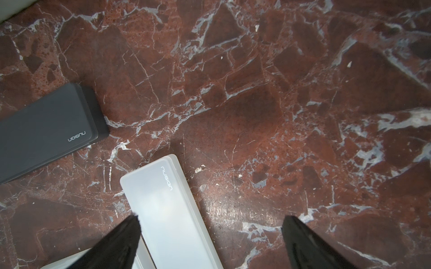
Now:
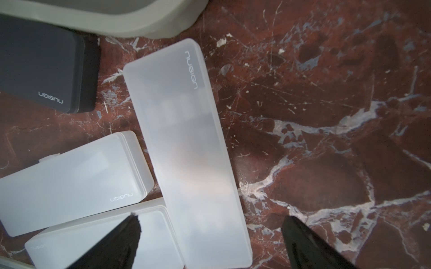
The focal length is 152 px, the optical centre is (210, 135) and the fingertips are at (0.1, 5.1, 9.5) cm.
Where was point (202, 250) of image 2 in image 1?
out of view
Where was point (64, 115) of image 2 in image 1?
[84, 219]
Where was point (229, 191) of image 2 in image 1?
out of view
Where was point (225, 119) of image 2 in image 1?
[206, 221]
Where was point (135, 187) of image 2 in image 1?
out of view
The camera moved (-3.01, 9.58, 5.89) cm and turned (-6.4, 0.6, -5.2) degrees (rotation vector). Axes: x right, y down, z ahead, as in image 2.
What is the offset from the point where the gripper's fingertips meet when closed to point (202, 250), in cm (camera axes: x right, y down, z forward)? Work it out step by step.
Same point in image 1: out of view, so can't triangulate
Depth by eye ≈ 15.2 cm
Right of the camera ≈ -0.8 cm
Down from the camera ≈ 10.8 cm
From the fingertips = (right, down, depth) − fingertips = (-0.8, 10.8, 15.2) − (0.1, 5.1, 9.5) = (-0.9, 5.7, 5.7) cm
Between the fingers? no
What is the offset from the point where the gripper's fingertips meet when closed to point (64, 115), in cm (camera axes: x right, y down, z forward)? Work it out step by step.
Same point in image 1: (84, 219)
Lens distortion: small, but non-square pixels can throw off triangulation
Depth by eye ≈ 17.6 cm
Right of the camera ≈ -17.1 cm
Down from the camera ≈ -2.1 cm
From the fingertips = (right, down, depth) − fingertips = (-17.1, -2.1, 17.6) − (0.1, 5.1, 9.5) = (-17.2, -7.2, 8.1) cm
Between the fingers? no
